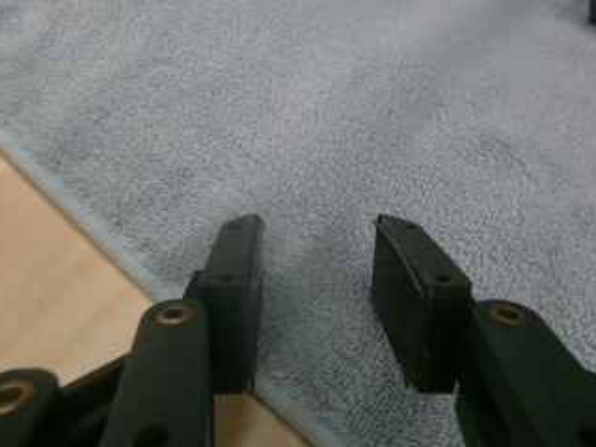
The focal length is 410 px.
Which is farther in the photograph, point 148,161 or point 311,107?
point 311,107

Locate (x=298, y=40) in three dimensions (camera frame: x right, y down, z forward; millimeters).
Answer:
(0, -84, 185)

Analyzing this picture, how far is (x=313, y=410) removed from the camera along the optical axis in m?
0.091

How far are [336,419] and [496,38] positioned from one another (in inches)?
7.91

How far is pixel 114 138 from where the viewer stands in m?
0.136

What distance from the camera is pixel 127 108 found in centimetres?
14.7

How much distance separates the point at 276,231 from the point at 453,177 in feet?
0.250

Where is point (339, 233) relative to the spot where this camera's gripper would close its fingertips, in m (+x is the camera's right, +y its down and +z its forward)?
(0.009, -0.004, 0.013)

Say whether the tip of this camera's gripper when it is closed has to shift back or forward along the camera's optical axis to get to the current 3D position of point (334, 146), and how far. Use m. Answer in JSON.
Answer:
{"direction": "forward", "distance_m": 0.042}

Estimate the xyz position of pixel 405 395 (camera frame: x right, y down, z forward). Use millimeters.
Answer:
(25, 40, 95)

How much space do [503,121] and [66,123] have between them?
6.86 inches

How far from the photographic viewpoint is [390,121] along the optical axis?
16.9 centimetres

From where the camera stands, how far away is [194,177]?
0.131 m

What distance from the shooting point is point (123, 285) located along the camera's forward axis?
10.3 cm

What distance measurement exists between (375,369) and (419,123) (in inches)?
4.35

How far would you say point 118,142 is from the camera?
135 millimetres

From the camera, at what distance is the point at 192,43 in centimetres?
17.4

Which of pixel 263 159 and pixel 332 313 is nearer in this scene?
pixel 332 313

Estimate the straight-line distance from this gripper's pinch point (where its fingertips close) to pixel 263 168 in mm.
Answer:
41

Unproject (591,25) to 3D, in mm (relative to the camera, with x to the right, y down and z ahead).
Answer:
(155, -105, 220)

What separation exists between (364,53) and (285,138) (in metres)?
0.067

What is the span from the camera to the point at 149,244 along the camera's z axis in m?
0.109

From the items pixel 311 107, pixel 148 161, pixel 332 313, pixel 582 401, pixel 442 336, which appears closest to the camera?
pixel 582 401

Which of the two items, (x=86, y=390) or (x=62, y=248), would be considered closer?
(x=86, y=390)

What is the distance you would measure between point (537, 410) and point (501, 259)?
0.087 meters

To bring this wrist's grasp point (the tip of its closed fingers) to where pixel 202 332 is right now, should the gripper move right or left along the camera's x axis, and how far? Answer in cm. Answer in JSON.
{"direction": "left", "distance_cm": 2.0}

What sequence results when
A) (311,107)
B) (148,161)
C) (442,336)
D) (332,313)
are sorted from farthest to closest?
1. (311,107)
2. (148,161)
3. (332,313)
4. (442,336)
